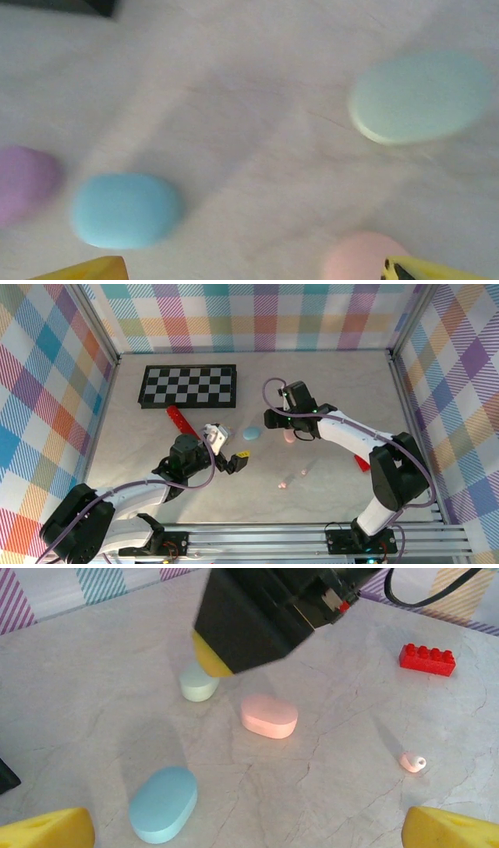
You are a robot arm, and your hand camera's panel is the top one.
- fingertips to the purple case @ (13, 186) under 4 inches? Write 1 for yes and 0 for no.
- 0
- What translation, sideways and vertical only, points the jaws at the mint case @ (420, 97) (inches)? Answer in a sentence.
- Move 3.0 inches to the right and 0.9 inches up.
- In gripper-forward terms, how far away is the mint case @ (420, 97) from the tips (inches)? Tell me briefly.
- Estimated 3.2 inches.
